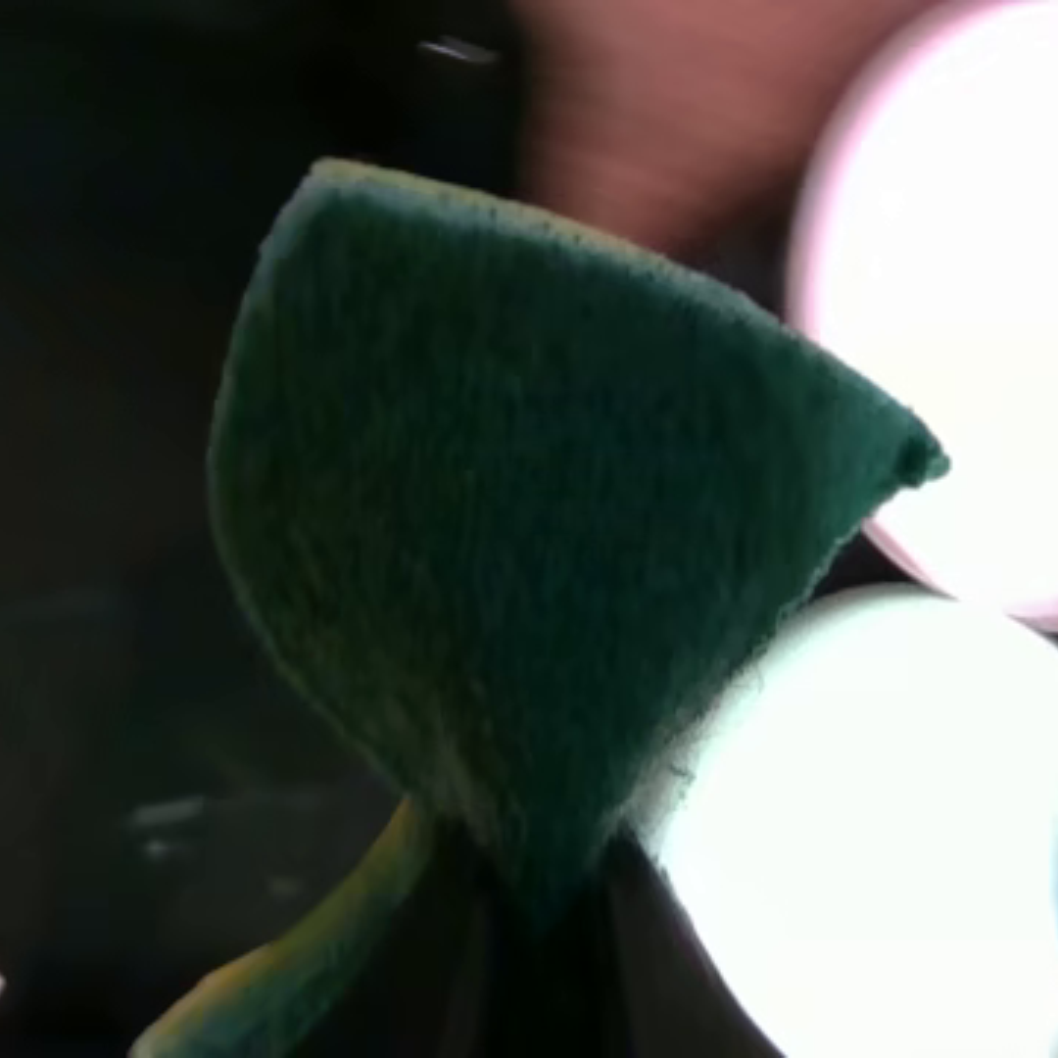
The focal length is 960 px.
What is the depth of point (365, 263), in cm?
9.3
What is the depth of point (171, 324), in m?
0.24
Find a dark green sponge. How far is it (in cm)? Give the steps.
Pixel: (553, 468)
Endpoints: (260, 267), (730, 677)
Size in the image = sqrt((730 - 260)**2 + (677 - 267)**2) = 624 px
Physical size ~ 6.2 cm
Depth = focal length * physical size / size in the image = 960 * 6.2 / 624 = 9.5 cm
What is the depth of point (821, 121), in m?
0.31
